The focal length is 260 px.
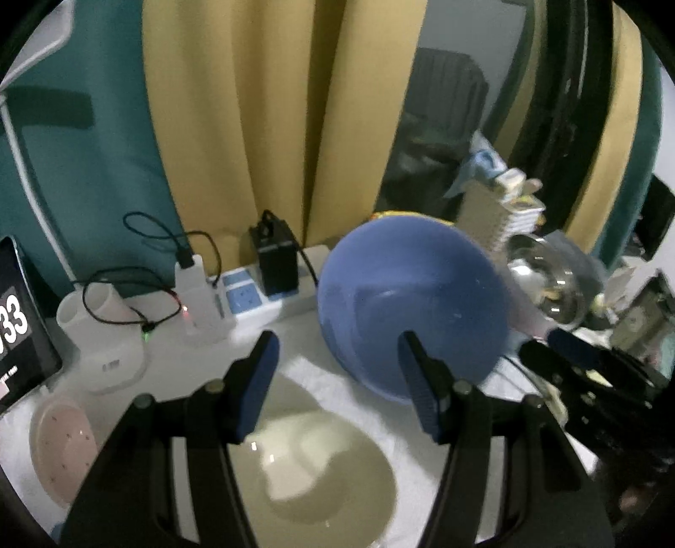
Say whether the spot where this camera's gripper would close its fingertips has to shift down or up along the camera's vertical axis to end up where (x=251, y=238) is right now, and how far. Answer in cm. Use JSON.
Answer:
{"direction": "up", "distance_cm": 6.6}

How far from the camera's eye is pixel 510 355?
221 millimetres

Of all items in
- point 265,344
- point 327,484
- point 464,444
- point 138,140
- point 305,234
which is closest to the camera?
point 464,444

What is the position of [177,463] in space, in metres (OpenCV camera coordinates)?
(-0.141, 0.170, 0.150)

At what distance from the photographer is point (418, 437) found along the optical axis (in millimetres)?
192

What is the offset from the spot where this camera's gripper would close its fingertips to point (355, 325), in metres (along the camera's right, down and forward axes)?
(0.018, 0.013, 0.100)

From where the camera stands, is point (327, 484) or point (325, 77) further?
point (325, 77)

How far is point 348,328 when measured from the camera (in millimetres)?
215

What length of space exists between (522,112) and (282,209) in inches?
42.22

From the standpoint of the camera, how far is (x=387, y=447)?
0.612ft

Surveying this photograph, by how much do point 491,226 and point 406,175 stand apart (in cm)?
35.8

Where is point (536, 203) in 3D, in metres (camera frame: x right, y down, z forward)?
(0.299, -0.102, 0.290)

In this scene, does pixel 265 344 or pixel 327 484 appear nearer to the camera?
pixel 265 344

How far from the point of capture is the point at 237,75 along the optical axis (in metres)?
0.16

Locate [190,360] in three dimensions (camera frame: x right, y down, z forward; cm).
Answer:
(-15.1, 9.2, 22.8)

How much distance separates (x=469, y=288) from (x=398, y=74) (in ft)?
0.72

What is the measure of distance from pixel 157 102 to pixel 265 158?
0.12 metres

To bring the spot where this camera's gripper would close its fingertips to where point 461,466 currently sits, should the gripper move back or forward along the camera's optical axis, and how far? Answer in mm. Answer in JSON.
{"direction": "back", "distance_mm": 87}

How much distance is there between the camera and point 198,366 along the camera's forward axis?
225mm

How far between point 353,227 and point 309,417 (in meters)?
0.23

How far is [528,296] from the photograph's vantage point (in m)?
0.18

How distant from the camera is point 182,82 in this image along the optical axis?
12.7 centimetres

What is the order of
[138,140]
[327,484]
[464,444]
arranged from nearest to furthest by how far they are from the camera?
[464,444], [327,484], [138,140]

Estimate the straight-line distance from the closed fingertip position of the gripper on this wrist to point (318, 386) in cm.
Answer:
12.1

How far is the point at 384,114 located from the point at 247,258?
222 millimetres

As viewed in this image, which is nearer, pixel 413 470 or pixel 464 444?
pixel 464 444

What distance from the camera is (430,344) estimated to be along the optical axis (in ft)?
0.79
